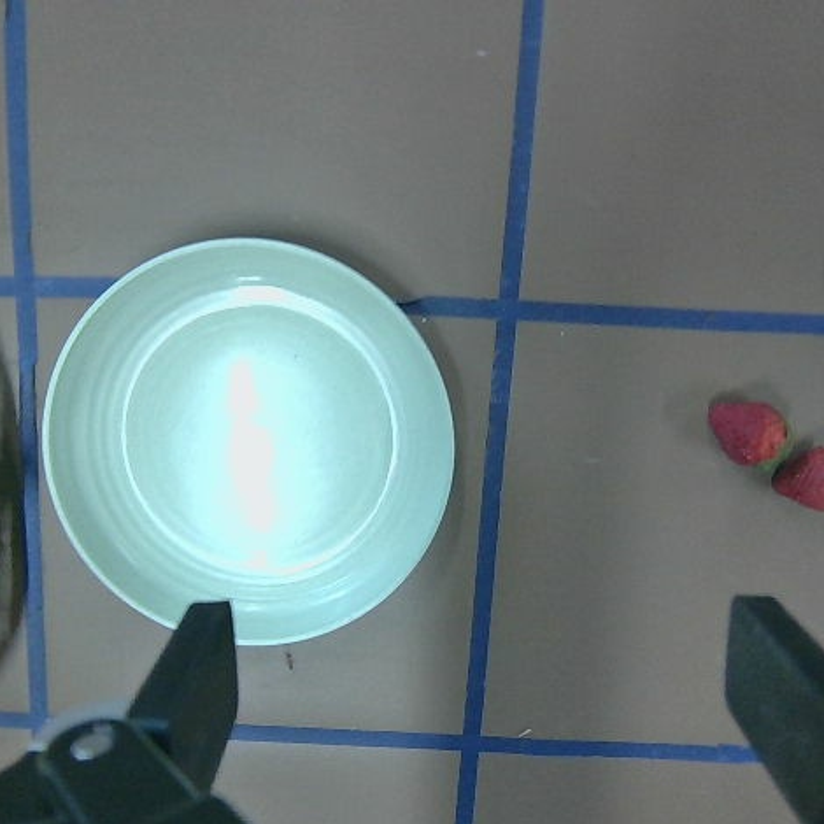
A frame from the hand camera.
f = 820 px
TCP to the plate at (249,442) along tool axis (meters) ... 0.250
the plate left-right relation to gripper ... left
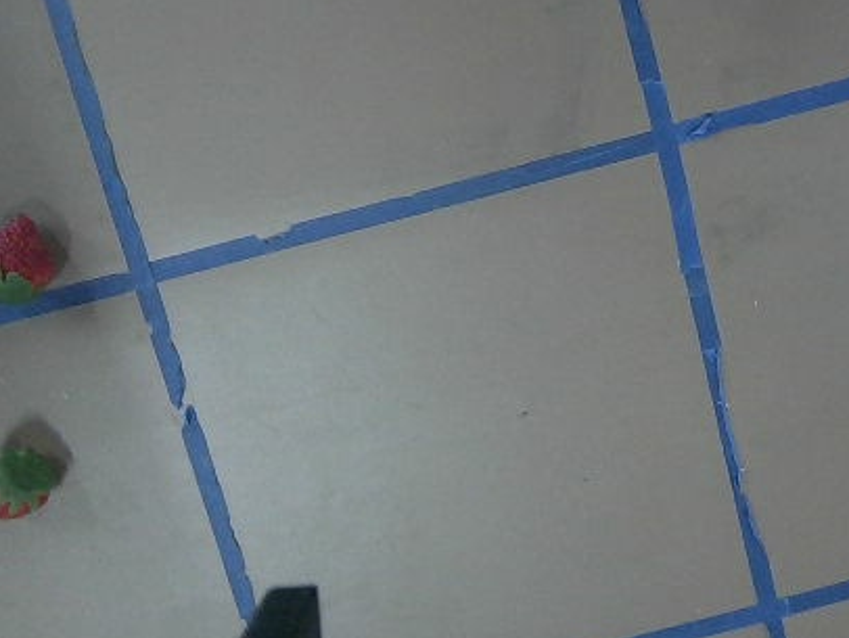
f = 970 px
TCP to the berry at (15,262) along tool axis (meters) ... 0.249
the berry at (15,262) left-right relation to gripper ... left
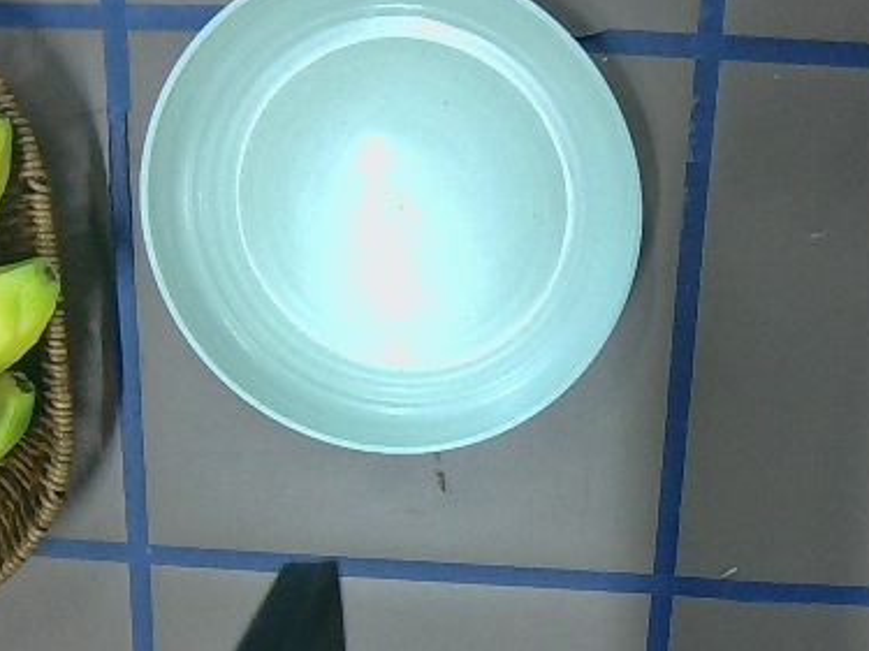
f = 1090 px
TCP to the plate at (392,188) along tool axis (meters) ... 0.292
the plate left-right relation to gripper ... left
